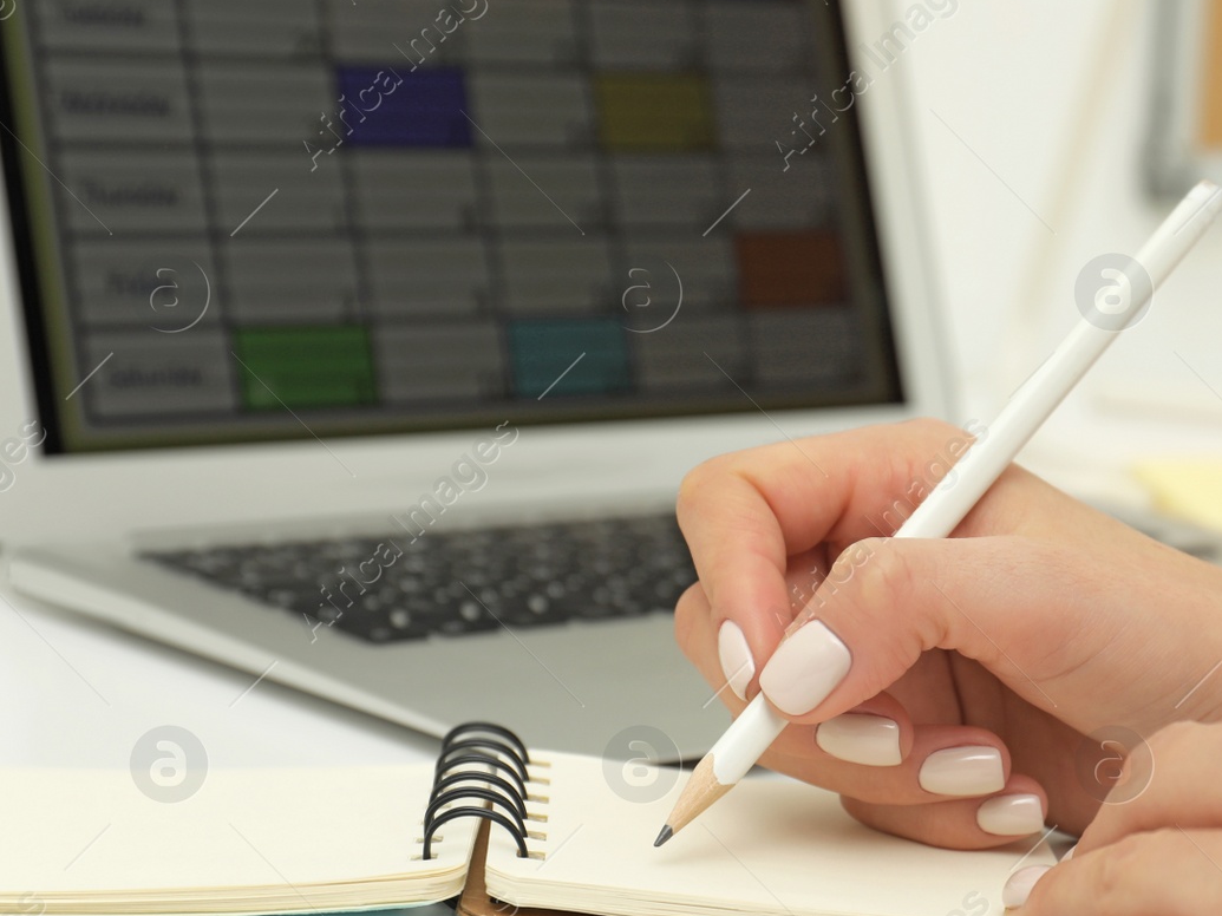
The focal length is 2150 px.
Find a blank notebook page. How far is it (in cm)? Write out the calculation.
Position in the image: (746, 862)
Edge pixels: (491, 838), (1047, 862)
Size in the image = sqrt((1047 - 491)^2 + (862 - 838)^2) = 557 px
Real size: about 10.9 cm
Depth = focal length * real size / size in the image = 2150 * 10.9 / 557 = 42.1 cm
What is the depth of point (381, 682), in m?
0.500
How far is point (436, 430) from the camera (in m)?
0.675
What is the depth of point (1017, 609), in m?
0.435
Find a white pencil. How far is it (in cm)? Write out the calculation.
Position in the image: (985, 459)
Edge pixels: (657, 844), (1217, 187)
Size in the image = sqrt((1217 - 657)^2 + (844 - 187)^2) = 863 px
Real size: about 18.3 cm
Depth = focal length * real size / size in the image = 2150 * 18.3 / 863 = 45.6 cm
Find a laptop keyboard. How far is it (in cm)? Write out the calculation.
Position in the image: (458, 578)
Edge pixels: (148, 560), (692, 570)
Size in the image = sqrt((692 - 148)^2 + (570 - 560)^2) = 544 px
Real size: about 14.8 cm
Depth = focal length * real size / size in the image = 2150 * 14.8 / 544 = 58.5 cm
